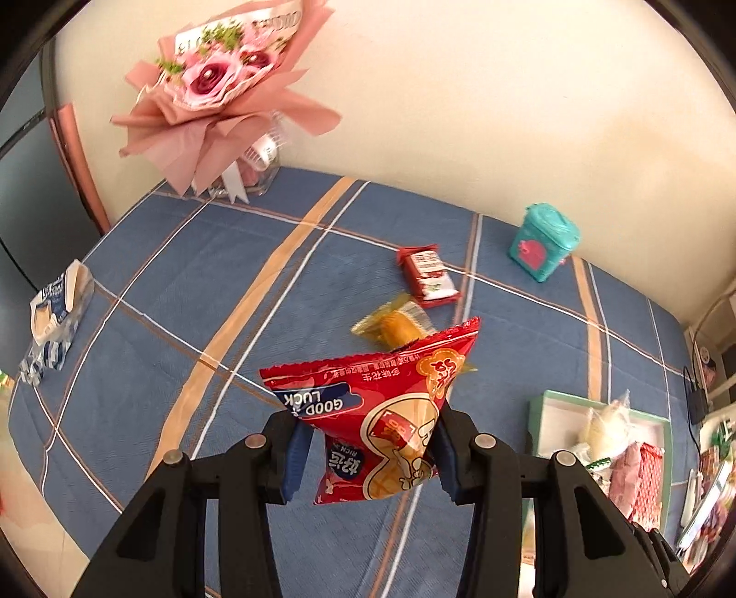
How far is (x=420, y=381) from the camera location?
8.3 centimetres

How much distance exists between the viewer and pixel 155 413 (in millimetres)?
218

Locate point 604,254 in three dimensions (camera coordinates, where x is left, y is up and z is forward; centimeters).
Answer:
(-46.9, 12.3, 40.1)

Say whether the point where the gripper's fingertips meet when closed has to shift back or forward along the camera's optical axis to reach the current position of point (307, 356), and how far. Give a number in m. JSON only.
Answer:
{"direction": "forward", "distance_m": 0.142}

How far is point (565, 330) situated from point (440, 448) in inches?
13.13

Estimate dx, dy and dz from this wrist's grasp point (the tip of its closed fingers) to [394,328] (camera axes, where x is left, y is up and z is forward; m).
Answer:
(-0.025, 0.024, 0.124)

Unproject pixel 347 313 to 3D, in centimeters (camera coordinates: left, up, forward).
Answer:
(2.0, 0.3, 30.3)

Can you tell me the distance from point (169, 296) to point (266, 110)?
10.05 inches

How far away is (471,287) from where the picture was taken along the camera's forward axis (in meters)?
0.33

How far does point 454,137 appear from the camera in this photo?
38.2 centimetres

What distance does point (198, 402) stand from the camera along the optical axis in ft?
0.76

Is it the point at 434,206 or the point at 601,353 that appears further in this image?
the point at 434,206

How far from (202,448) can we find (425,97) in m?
0.55

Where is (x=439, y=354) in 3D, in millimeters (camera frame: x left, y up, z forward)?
(-23, -12, 88)

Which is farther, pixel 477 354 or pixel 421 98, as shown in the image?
pixel 421 98

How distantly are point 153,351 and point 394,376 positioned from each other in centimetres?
30.5

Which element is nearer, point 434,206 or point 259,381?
point 259,381

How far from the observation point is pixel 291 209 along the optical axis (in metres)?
0.40

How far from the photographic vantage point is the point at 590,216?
37.1 centimetres

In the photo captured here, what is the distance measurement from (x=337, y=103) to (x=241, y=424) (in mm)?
501

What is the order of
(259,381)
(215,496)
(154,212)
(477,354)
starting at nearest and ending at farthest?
1. (215,496)
2. (259,381)
3. (477,354)
4. (154,212)

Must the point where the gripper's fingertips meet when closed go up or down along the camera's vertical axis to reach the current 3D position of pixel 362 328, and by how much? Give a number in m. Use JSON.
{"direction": "up", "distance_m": 0.023}

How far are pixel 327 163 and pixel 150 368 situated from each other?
45.7cm

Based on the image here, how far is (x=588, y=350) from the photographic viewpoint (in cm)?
29.5

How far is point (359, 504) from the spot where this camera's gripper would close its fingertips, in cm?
14.3

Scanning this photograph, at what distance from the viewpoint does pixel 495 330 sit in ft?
0.99

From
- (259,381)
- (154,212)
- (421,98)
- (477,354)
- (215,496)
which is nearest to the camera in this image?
(215,496)
